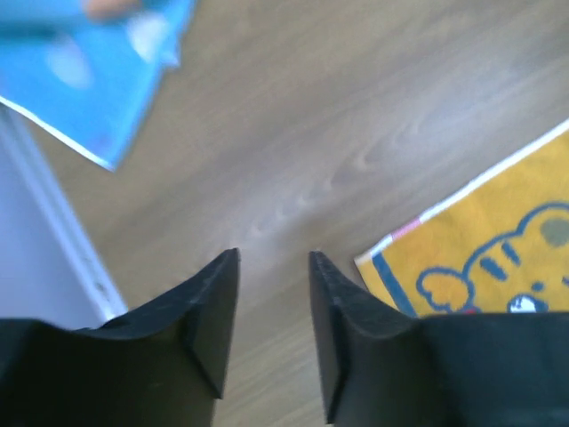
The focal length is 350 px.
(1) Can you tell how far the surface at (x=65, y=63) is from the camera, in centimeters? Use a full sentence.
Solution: Looking through the camera, the surface at (x=65, y=63) is about 31.8 centimeters away.
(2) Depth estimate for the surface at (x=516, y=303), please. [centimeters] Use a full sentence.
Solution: The camera sees the surface at (x=516, y=303) at a depth of 29.6 centimeters.
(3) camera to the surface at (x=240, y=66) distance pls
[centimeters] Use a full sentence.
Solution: The estimated depth of the surface at (x=240, y=66) from the camera is 31.5 centimeters.
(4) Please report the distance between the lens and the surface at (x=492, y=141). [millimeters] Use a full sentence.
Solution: The range from the camera to the surface at (x=492, y=141) is 301 millimeters.
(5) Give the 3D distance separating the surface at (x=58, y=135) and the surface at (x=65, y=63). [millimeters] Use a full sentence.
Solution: Measured in 3D, the distance from the surface at (x=58, y=135) to the surface at (x=65, y=63) is 67 millimeters.
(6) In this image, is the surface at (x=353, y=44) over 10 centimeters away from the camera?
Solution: Yes
